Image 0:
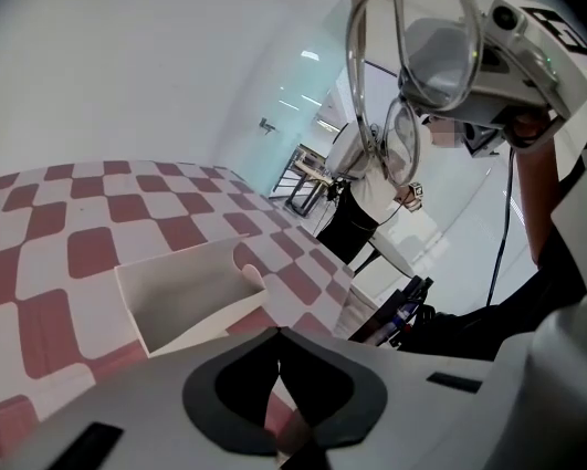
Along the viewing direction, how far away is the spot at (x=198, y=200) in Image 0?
33.5 centimetres
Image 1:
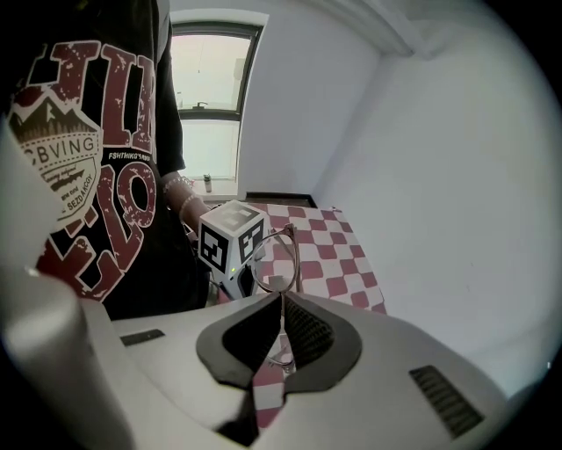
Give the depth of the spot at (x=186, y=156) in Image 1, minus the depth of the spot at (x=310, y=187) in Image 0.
-242.5 centimetres
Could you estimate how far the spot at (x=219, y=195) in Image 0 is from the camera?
40.6 centimetres
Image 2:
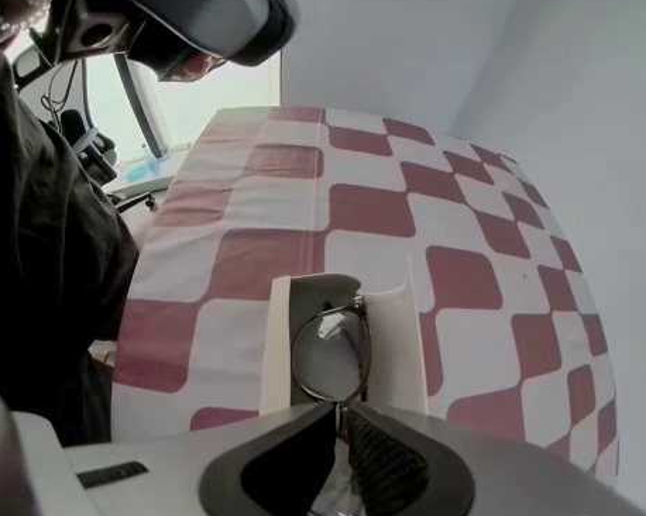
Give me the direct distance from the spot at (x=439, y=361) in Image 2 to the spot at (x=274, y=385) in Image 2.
11.9 centimetres
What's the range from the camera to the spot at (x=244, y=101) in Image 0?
102.9 centimetres
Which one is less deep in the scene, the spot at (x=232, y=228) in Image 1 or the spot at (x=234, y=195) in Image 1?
the spot at (x=232, y=228) in Image 1
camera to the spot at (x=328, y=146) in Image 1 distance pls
131.1 centimetres
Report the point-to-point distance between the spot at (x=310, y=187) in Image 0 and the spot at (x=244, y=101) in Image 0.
273.7 centimetres
